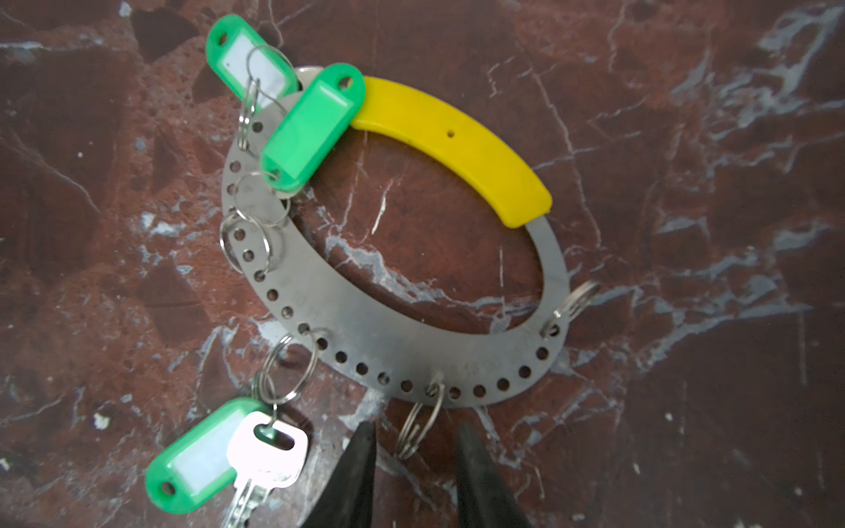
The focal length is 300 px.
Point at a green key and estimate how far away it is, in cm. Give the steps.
Position in the image: (233, 39)
Edges: (226, 84), (268, 45)
Size in the image = √((268 - 226)² + (84 - 45)²) = 57 px
Physical size ≈ 2.2 cm
Depth = focal length · physical size / size in the image = 300 · 2.2 / 57 = 11.6 cm
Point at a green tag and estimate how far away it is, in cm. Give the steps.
Position in the image: (300, 144)
Edges: (269, 185), (355, 68)
Size in the image = √((355 - 269)² + (185 - 68)²) = 145 px
Physical size ≈ 5.0 cm
Depth = focal length · physical size / size in the image = 300 · 5.0 / 145 = 10.3 cm
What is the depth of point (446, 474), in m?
0.100
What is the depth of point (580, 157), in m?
0.106
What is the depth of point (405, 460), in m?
0.101
